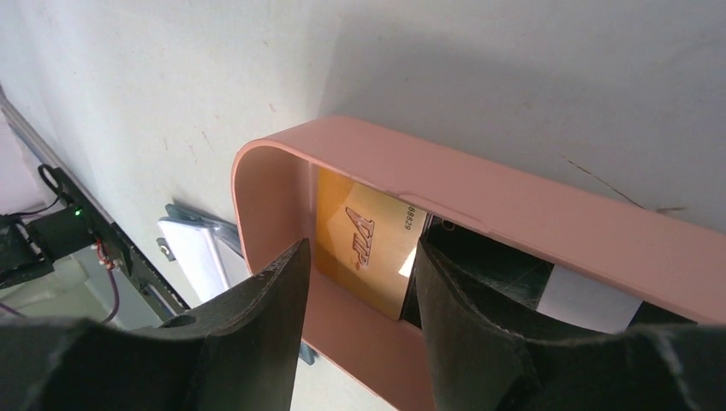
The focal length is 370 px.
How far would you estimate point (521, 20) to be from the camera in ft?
0.336

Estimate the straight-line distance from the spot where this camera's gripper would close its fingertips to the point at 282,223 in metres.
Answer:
0.051

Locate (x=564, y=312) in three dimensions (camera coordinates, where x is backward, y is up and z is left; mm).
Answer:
(-130, -38, -70)

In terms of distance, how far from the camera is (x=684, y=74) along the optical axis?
87 millimetres

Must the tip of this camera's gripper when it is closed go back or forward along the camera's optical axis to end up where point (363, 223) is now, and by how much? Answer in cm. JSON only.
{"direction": "forward", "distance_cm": 2.1}

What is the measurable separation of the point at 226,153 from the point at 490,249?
17.3 centimetres

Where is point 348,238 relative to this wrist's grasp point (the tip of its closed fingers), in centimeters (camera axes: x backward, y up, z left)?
(-3.0, 0.1, 0.7)

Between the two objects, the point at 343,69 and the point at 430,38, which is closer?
the point at 430,38

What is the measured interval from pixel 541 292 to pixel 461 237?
0.034m

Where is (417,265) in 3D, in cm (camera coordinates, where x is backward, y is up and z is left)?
(-14.3, -2.3, -2.0)

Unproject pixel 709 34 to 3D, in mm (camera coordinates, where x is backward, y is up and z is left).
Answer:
(-82, 38, -76)

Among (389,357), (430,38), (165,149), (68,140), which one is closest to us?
(430,38)

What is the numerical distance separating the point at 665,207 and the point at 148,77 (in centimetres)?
29.4

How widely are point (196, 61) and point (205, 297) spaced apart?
0.219 m

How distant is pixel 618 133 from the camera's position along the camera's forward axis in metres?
0.100

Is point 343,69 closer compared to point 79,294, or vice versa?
point 343,69

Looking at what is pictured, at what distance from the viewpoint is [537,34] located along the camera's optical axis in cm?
10.2

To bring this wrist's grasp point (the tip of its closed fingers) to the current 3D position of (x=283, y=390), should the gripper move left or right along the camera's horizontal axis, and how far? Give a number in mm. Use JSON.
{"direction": "left", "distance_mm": 21}

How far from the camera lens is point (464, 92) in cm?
12.2

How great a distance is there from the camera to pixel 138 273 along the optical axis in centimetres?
52.1

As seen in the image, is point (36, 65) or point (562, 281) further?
point (36, 65)

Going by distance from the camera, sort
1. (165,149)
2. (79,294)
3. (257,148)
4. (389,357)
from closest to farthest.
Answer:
(257,148) → (389,357) → (165,149) → (79,294)

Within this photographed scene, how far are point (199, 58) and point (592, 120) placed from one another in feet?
0.651

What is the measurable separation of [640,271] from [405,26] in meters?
0.099

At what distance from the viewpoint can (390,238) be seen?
164 mm

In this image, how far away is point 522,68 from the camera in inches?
4.24

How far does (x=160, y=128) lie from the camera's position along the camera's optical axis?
278 mm
